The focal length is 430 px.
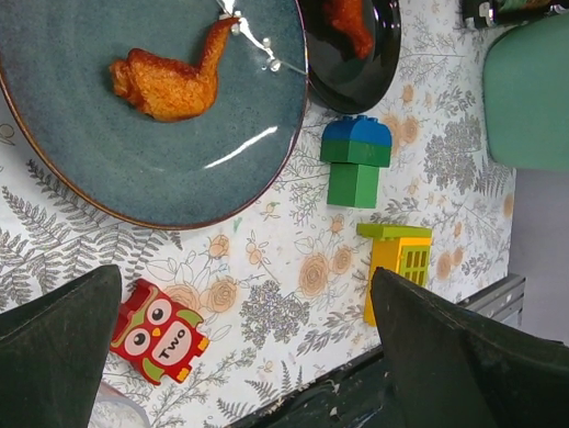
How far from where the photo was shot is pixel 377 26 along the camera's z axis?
1.339 feet

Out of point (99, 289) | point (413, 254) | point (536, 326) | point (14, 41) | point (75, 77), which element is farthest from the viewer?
point (536, 326)

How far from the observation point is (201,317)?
298 mm

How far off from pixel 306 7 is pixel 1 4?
0.758 feet

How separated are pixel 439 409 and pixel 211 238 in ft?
0.78

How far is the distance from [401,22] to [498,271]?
47.6 cm

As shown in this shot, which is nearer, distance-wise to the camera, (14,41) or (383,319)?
(383,319)

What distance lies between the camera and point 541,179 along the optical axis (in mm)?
754

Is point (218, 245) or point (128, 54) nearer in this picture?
point (128, 54)

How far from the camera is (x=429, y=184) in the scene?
1.755ft

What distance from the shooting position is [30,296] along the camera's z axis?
23.4 centimetres

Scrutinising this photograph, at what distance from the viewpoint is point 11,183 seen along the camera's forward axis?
221 millimetres

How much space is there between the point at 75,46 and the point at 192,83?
0.07m

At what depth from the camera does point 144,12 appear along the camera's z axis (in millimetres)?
255

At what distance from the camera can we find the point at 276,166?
1.050 feet

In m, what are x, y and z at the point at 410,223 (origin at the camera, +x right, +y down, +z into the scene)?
(0.146, 0.011, 0.515)

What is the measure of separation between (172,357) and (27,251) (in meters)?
0.12

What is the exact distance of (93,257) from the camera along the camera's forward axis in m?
0.26

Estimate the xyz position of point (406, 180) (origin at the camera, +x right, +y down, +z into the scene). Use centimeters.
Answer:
(13.6, -3.7, 49.8)

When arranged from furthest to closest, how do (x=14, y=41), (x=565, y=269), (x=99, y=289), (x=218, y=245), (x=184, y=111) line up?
(x=565, y=269) → (x=218, y=245) → (x=184, y=111) → (x=14, y=41) → (x=99, y=289)

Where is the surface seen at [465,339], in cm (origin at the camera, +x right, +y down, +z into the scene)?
(3.6, 2.5, 8.8)

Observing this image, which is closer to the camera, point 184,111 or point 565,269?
point 184,111

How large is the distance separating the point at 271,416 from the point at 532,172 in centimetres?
62.5
